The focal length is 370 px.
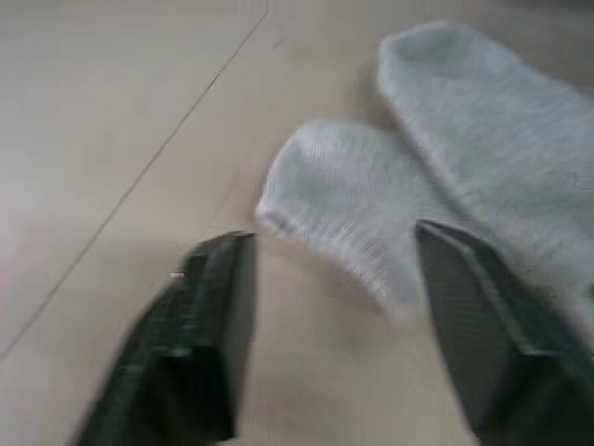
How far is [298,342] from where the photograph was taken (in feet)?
0.39

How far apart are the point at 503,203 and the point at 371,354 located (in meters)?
0.07

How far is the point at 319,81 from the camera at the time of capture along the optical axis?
0.21m

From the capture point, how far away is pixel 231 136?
18.1 cm

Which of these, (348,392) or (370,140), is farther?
(370,140)

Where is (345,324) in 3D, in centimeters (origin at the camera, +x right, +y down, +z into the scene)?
(1.6, 3.4, 12.1)

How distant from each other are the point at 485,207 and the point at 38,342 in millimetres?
161

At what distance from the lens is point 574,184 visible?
0.13 meters

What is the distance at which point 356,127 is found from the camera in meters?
0.15

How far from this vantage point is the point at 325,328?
4.74 inches

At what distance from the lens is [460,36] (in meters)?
0.18

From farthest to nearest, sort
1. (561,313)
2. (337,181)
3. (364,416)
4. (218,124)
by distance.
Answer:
(218,124)
(337,181)
(364,416)
(561,313)

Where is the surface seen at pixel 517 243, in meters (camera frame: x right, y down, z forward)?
(0.072, 0.007, 0.120)

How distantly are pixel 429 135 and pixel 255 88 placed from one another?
103 mm

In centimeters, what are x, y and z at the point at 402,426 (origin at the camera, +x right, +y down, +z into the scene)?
(2.9, 5.6, 9.9)

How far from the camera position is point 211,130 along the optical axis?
0.604 feet

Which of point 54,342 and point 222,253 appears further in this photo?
point 54,342

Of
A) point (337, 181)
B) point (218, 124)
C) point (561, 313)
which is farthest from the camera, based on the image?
point (218, 124)

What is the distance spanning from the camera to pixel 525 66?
0.17m

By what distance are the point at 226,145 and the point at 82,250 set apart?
0.08 meters

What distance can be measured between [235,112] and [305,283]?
0.350 ft

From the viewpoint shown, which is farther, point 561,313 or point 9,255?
point 9,255
